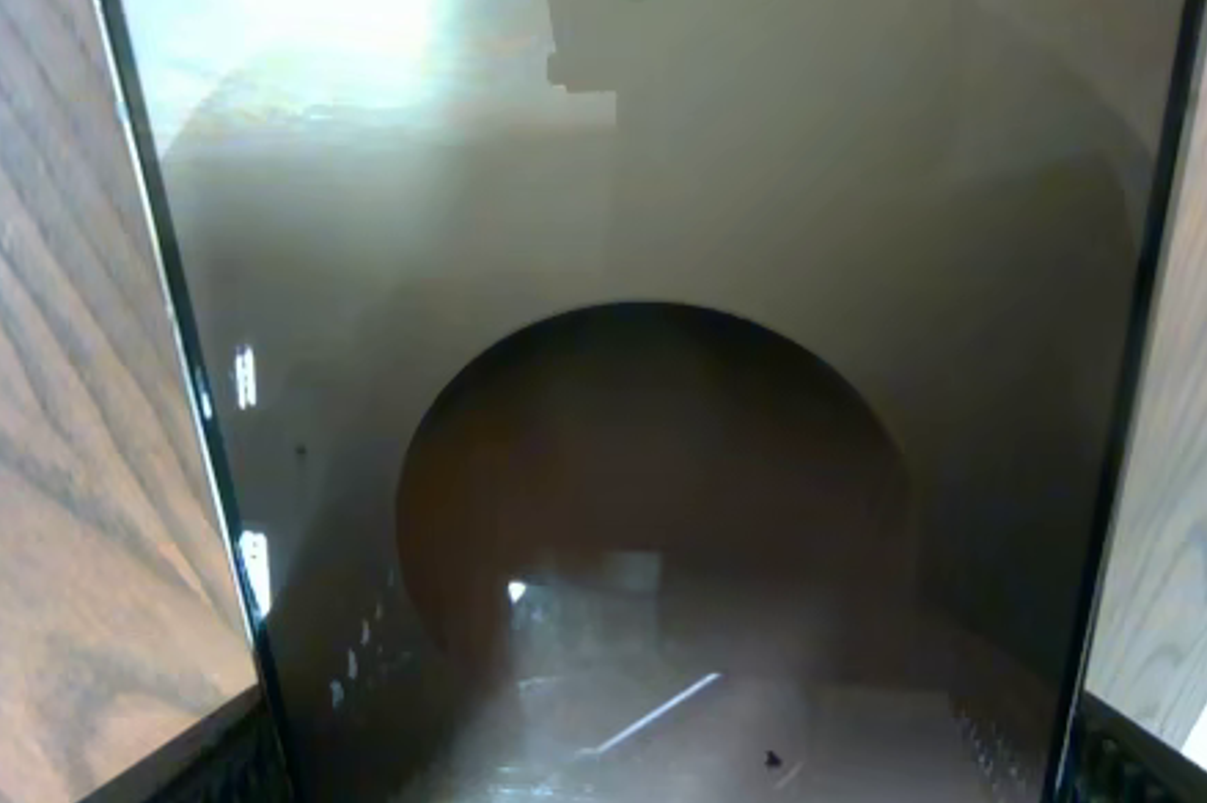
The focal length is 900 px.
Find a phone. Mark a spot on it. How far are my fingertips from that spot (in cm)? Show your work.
Where the fingertips would meet: pixel (681, 738), depth ~ 9.5 cm
Phone: pixel (658, 213), depth ~ 7.7 cm
Forward = object depth - fingertip depth = 7.7 - 9.5 = -1.8 cm
Right of the fingertips ~ -0.2 cm
Down from the fingertips ~ -5.2 cm
Distance = sqrt(forward**2 + right**2 + down**2) = sqrt((-1.8)**2 + (-0.2)**2 + (-5.2)**2) = 5.5 cm
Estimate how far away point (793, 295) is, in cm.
7.9
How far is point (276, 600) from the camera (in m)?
0.091
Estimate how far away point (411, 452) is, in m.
0.086
